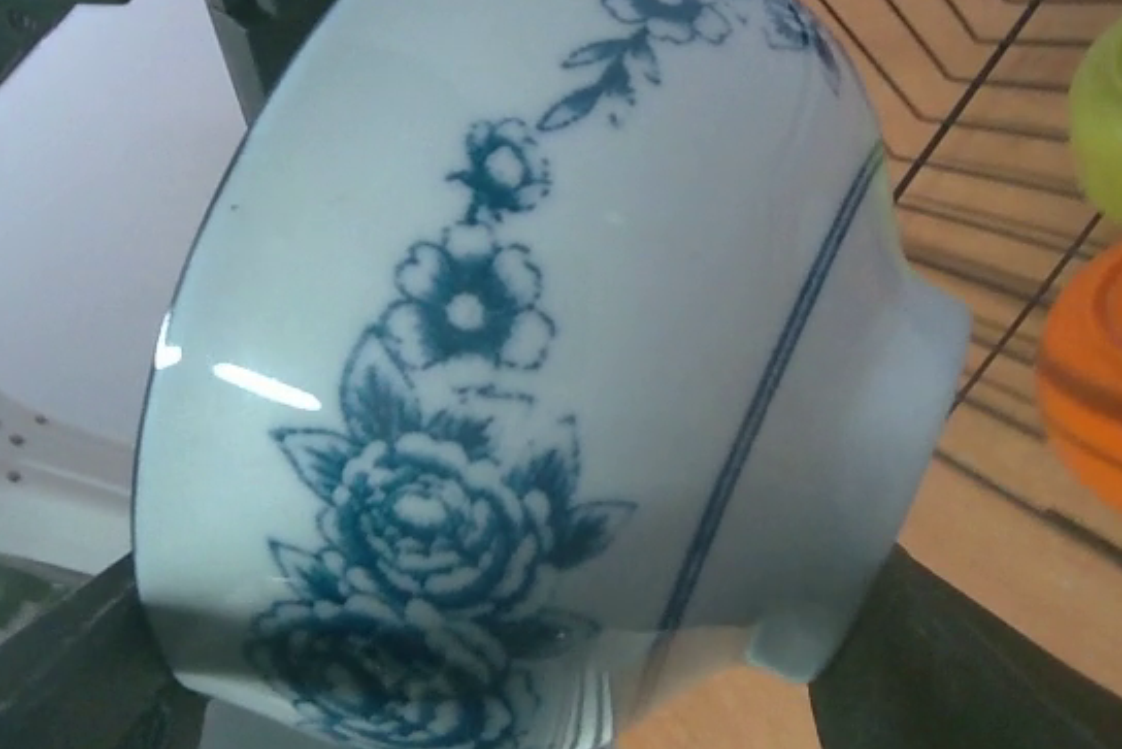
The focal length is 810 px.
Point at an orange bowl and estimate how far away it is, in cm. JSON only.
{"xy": [1102, 347], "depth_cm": 26.4}
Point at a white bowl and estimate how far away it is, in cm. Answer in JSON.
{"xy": [559, 364], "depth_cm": 6.4}
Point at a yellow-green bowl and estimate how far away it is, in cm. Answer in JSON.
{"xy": [1118, 75], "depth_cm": 31.1}
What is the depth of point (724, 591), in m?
0.076
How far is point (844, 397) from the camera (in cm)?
7.6
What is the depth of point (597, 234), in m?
0.061
